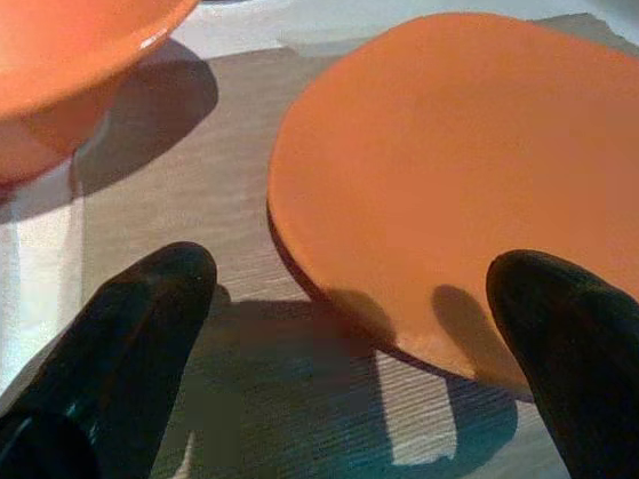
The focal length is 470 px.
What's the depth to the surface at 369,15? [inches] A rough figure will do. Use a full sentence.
The surface at 369,15 is at a depth of 13 in.
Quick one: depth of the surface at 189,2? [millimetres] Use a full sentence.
The surface at 189,2 appears at a camera distance of 170 mm.
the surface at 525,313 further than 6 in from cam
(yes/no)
No.
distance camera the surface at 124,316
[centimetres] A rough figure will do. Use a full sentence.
Measured from the camera, the surface at 124,316 is 7 cm away.
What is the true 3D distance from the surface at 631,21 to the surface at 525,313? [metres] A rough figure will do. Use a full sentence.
The estimated distance from the surface at 525,313 to the surface at 631,21 is 0.31 m.
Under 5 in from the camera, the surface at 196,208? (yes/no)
No.
